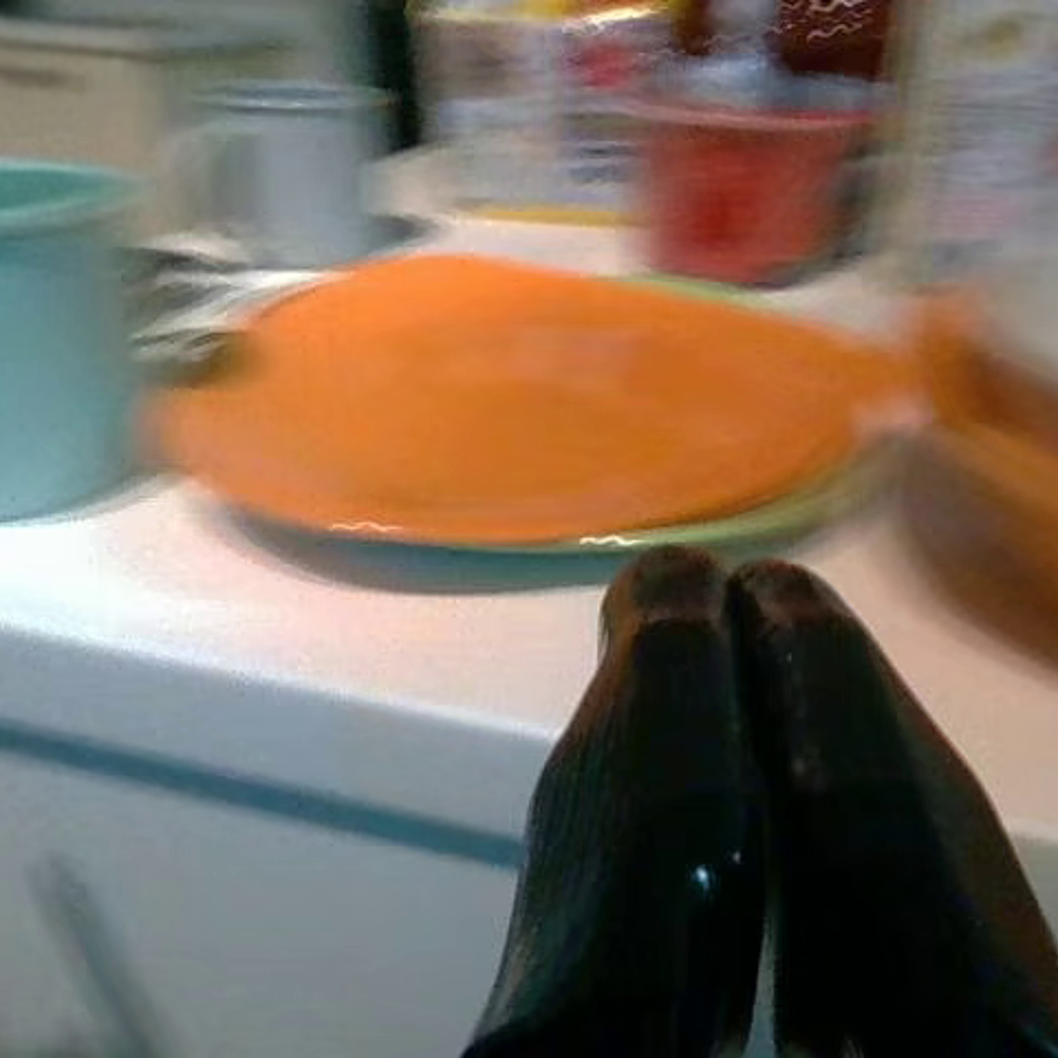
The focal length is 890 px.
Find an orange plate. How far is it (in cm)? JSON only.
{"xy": [519, 400], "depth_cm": 30.8}
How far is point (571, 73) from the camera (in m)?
0.519
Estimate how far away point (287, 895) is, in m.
0.261
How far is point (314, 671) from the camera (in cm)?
19.6
